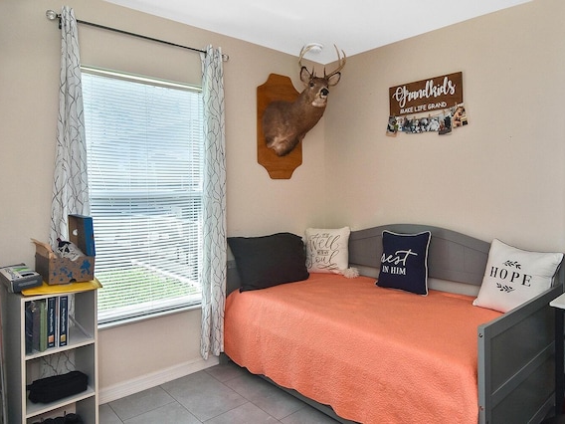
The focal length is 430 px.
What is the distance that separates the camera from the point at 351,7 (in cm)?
270

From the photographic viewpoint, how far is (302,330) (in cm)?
252

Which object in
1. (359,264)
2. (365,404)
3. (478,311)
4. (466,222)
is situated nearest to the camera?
(365,404)

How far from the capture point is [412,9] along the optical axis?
8.93 ft

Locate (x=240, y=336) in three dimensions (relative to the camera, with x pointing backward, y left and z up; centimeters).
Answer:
(-300, 30, -88)

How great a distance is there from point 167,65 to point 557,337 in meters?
2.82

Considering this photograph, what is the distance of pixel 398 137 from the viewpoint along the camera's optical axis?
3.33m

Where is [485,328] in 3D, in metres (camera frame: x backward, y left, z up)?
(-1.67, -0.81, -0.46)

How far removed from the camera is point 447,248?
2.97 m

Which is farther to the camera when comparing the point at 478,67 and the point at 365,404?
the point at 478,67

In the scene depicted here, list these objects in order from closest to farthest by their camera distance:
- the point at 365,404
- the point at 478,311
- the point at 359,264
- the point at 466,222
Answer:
the point at 365,404, the point at 478,311, the point at 466,222, the point at 359,264

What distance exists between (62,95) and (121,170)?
548mm

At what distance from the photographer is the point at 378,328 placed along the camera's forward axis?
7.28ft

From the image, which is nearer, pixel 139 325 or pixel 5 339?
pixel 5 339

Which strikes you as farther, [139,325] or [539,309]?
[139,325]

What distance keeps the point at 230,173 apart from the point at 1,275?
1632 mm

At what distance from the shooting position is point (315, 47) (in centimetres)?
325

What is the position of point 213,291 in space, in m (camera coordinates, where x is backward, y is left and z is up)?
(-3.04, 0.49, -0.56)

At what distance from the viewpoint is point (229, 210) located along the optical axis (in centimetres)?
328

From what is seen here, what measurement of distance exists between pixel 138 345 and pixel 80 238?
3.16 ft

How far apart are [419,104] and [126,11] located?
2111mm

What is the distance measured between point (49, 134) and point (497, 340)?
253 centimetres

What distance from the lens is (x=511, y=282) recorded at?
95.8 inches
